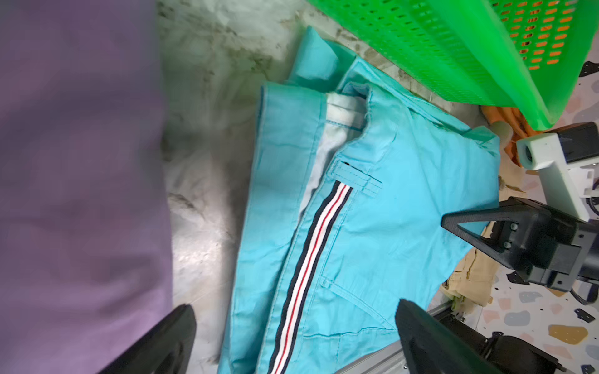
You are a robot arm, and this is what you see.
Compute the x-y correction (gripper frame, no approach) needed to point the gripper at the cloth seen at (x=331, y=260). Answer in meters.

In the gripper's own frame, pointing the fingers straight at the cloth seen at (x=331, y=260) calls for a shift of 0.029 m to the right and 0.040 m down.

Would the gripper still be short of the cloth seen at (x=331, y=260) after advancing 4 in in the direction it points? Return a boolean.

false

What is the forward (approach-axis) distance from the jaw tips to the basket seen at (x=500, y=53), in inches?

About 2.3 in along the axis.

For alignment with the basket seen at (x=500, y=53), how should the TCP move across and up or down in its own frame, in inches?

The alignment correction needed for the basket seen at (x=500, y=53) in the end effector's frame is 4.0 in to the right and 3.8 in up.

